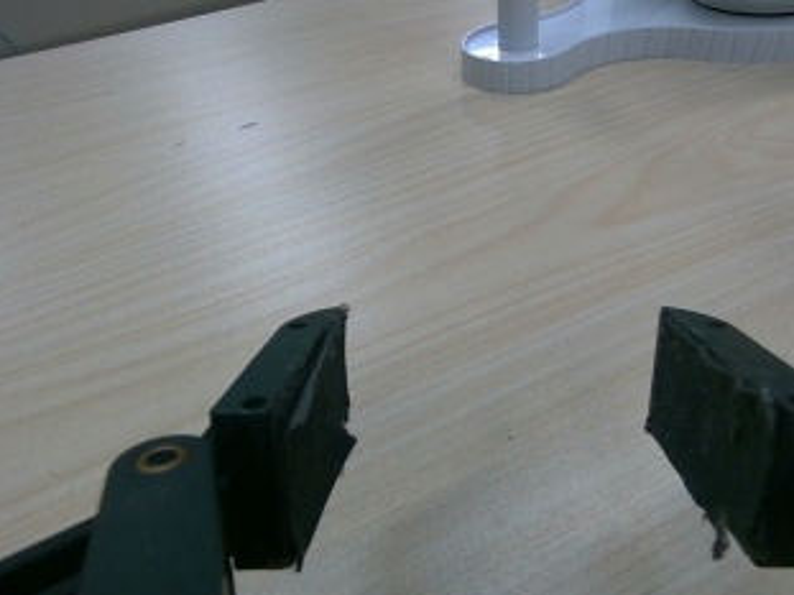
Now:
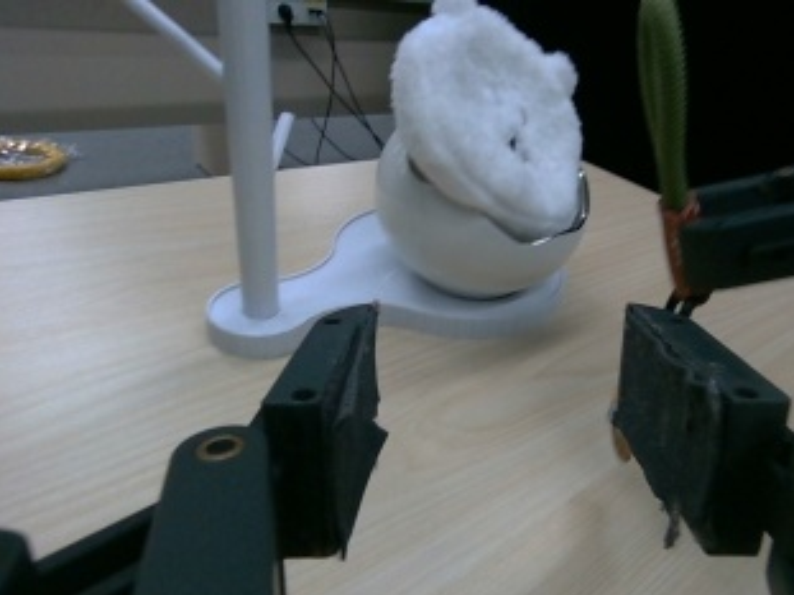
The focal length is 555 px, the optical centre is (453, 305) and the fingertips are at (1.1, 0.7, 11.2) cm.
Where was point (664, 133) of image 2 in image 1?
out of view
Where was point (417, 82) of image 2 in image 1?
out of view
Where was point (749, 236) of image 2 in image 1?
out of view
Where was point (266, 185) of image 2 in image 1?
out of view
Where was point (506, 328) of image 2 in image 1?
out of view
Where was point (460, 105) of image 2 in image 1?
out of view
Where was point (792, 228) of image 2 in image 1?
out of view
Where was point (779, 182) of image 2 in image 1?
out of view
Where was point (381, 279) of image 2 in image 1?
[653, 9]
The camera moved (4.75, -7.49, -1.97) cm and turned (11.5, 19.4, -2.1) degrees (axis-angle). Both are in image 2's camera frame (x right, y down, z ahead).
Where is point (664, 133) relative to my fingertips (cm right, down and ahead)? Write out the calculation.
In image 1: out of view, so can't triangulate
Depth ~ 16.2 cm
Right of the camera = (x - centre x) * depth / focal length = (664 - 453) * 16.2 / 555 = 6.2 cm
Down from the camera = (y - centre y) * depth / focal length = (133 - 305) * 16.2 / 555 = -5.0 cm
Offset = (right, down, depth) - fingertips = (6.2, -5.0, 16.2) - (1.1, 0.7, 11.2) = (5.1, -5.7, 5.0) cm
Is that point where the fingertips would close? no
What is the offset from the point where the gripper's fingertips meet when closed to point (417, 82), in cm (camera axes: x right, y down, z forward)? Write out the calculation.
In image 1: out of view, so can't triangulate
Depth ~ 26.4 cm
Right of the camera = (x - centre x) * depth / focal length = (417 - 453) * 26.4 / 555 = -1.7 cm
Down from the camera = (y - centre y) * depth / focal length = (82 - 305) * 26.4 / 555 = -10.6 cm
Offset = (right, down, depth) - fingertips = (-1.7, -10.6, 26.4) - (1.1, 0.7, 11.2) = (-2.8, -11.3, 15.2) cm
Is that point where the fingertips would close? no
